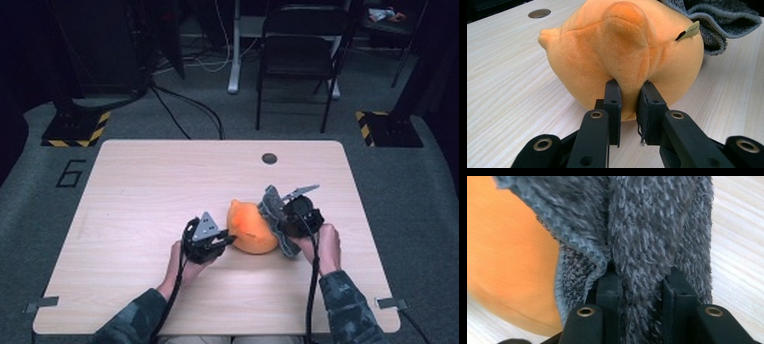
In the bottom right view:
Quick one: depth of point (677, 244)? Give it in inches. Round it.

3 inches.

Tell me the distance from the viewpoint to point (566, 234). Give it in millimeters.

I'd estimate 85 millimeters.

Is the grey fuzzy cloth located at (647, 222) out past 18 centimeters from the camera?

no

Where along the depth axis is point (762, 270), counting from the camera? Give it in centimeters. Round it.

19 centimeters, roughly.

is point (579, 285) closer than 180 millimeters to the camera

yes

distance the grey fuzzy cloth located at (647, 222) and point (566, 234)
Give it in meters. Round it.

Best guess: 0.03 meters.

